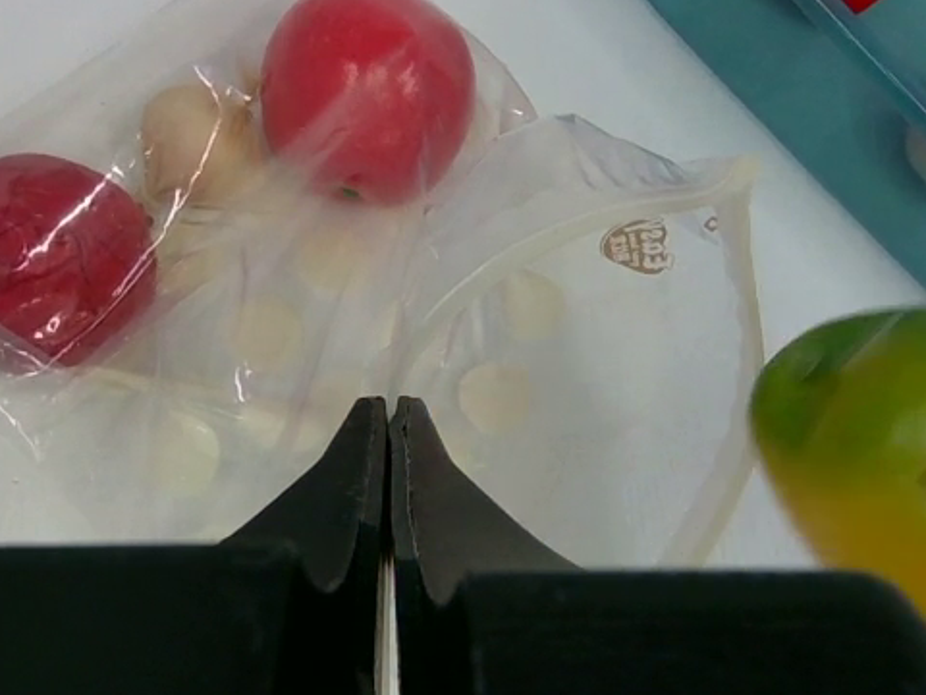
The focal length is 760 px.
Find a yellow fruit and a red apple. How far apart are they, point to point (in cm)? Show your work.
Yellow fruit: pixel (872, 406), depth ≈ 13.0 cm
Red apple: pixel (367, 68), depth ≈ 25.4 cm
Difference in the image plane ≈ 13.5 cm
Depth difference = 25.4 - 13.0 = 12.4 cm
Distance = sqrt(difference in the image plane^2 + depth difference^2) = sqrt(13.5^2 + 12.4^2) = 18.3 cm
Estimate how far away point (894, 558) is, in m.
0.132
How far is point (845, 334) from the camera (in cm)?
14.1
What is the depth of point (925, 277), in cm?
38.9
